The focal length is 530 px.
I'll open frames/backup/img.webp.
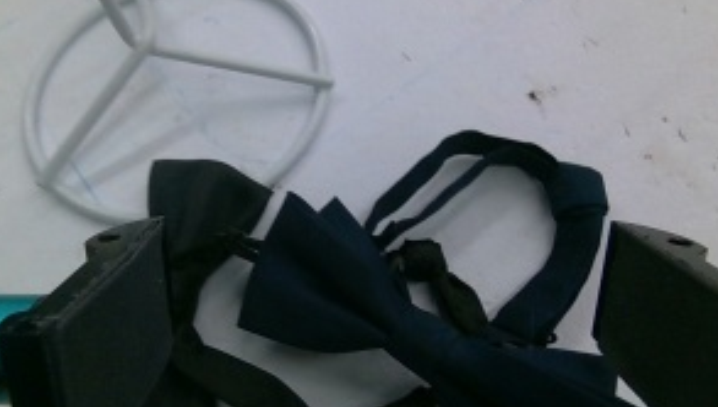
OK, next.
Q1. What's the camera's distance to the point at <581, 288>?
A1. ~18.0 cm

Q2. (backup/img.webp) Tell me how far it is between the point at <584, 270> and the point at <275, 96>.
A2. ~14.2 cm

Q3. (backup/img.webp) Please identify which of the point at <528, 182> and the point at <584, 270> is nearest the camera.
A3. the point at <584, 270>

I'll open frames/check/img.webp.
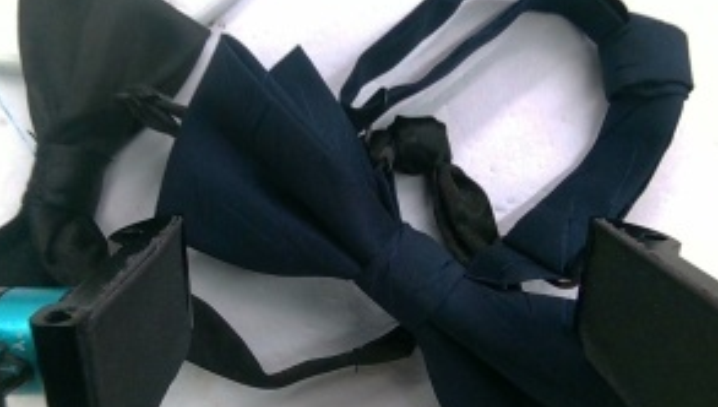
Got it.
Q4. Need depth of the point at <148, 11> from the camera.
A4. ~13.2 cm

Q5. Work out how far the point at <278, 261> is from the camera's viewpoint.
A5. ~10.2 cm

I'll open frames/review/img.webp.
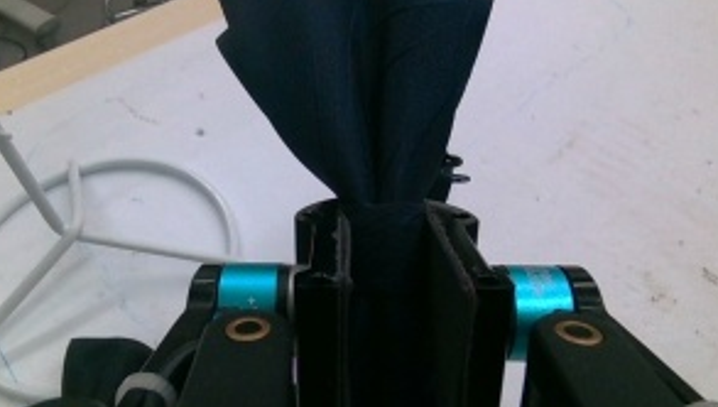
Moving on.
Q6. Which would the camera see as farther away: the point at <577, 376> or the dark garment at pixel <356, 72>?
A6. the dark garment at pixel <356, 72>

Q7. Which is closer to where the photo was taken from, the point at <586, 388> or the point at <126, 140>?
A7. the point at <586, 388>

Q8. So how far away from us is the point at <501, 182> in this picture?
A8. ~30.4 cm

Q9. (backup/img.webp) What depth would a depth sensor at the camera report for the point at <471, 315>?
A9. ~18.3 cm

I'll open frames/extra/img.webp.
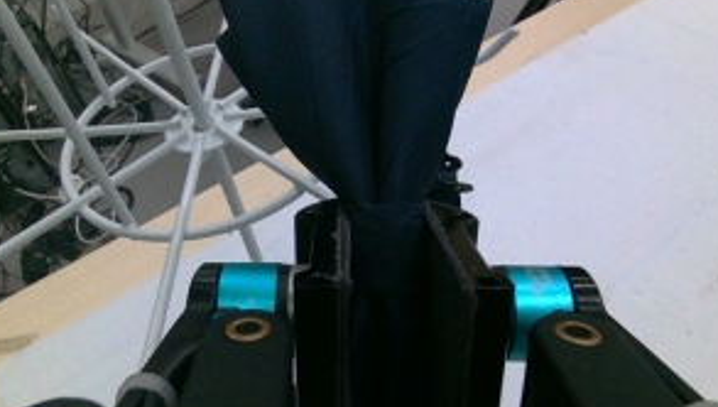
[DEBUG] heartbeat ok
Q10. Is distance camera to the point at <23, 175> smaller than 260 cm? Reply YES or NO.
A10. YES

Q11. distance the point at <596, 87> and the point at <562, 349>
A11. ~47.7 cm

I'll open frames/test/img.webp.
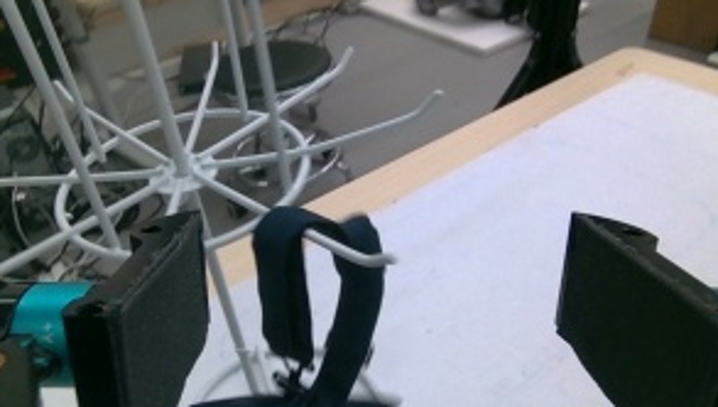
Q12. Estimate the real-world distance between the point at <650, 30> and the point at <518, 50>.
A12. ~51.3 cm

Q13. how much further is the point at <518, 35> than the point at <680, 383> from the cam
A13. ~227.2 cm

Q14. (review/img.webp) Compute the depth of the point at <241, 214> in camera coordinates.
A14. ~28.1 cm

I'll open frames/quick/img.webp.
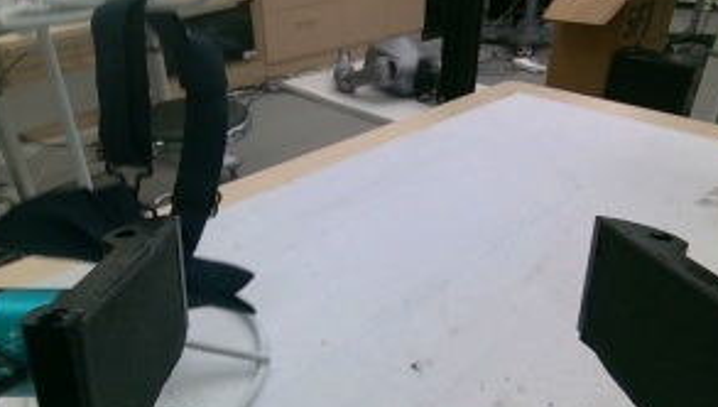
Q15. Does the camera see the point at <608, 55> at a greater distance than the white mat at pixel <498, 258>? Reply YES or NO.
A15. YES

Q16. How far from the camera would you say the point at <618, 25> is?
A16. ~216.2 cm

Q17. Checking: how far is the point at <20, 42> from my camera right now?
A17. ~116.1 cm

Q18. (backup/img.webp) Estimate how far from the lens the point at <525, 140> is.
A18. ~22.0 cm

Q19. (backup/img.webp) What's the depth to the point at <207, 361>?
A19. ~16.8 cm

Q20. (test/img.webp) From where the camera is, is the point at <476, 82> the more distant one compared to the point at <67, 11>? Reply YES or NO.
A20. YES

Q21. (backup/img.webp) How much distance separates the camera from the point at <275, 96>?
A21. ~23.3 cm

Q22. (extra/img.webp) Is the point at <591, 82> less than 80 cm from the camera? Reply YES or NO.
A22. YES

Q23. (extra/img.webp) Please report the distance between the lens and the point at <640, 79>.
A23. ~49.4 cm

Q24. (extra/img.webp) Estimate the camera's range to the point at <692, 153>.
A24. ~43.0 cm

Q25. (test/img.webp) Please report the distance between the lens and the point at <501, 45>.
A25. ~229.5 cm

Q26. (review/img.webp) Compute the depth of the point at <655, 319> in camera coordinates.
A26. ~25.4 cm

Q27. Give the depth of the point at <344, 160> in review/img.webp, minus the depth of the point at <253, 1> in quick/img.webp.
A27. -273.4 cm

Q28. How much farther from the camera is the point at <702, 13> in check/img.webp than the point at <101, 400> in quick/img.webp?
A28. 8.8 cm

